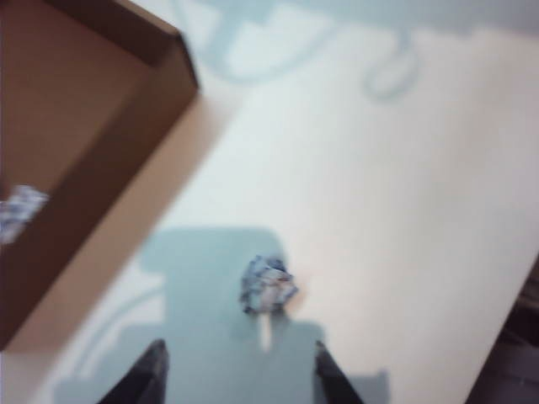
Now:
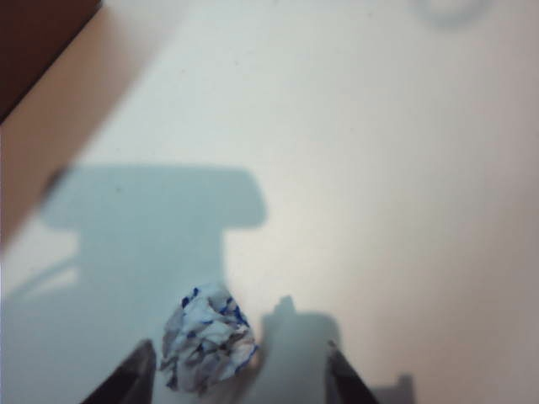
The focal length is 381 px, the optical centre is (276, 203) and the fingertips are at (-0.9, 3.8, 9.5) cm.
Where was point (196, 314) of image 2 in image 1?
[260, 265]
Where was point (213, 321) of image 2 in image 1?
[270, 268]
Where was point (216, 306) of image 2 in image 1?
[270, 264]
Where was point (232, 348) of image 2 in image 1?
[281, 287]
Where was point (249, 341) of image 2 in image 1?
[291, 283]
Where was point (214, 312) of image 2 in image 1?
[270, 266]
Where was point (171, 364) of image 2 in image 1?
[246, 296]
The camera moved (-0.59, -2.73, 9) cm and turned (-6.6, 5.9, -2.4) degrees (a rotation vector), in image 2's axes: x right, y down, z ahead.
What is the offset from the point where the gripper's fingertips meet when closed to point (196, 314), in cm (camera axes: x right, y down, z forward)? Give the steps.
In image 1: (260, 265)
Lens distortion: small
Corrected for the turn = (260, 265) rotated by (6.6, -5.9, 2.4) degrees = (219, 219)
Disparity in y = 219 − 314 = -95 px
Pixels from centre = 219 − 203 = 16 px
Depth = (focal length × move down − pixels from centre × move ahead) / disparity = (381 × (-2.73) − 16 × 9) / (-95) = (-1040.13 − 144) / (-95) = -1184.13 / (-95) = 12.5 cm
Right of the camera = (x − centre x) × depth / focal length = (196 − 276) × 12.5 / 381 = -2.6 cm
Down from the camera = (y − centre y) × depth / focal length = (314 − 203) × 12.5 / 381 = 3.6 cm
Offset = (right, down, depth) − fingertips = (-2.6, 3.6, 12.5) − (-0.9, 3.8, 9.5) = (-1.7, -0.2, 3.0) cm
Between the fingers? no
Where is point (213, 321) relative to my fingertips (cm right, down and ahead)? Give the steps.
In image 1: (270, 268)
Lens distortion: small
Corrected for the turn = (270, 268) rotated by (6.6, -5.9, 2.4) degrees = (229, 223)
Disparity in y = 223 − 321 = -98 px
Pixels from centre = 223 − 203 = 20 px
Depth = (focal length × move down − pixels from centre × move ahead) / disparity = (381 × (-2.73) − 20 × 9) / (-98) = (-1040.13 − 180) / (-98) = -1220.13 / (-98) = 12.5 cm
Right of the camera = (x − centre x) × depth / focal length = (213 − 276) × 12.5 / 381 = -2.1 cm
Down from the camera = (y − centre y) × depth / focal length = (321 − 203) × 12.5 / 381 = 3.9 cm
Offset = (right, down, depth) − fingertips = (-2.1, 3.9, 12.5) − (-0.9, 3.8, 9.5) = (-1.2, 0.1, 3.0) cm
Between the fingers? no
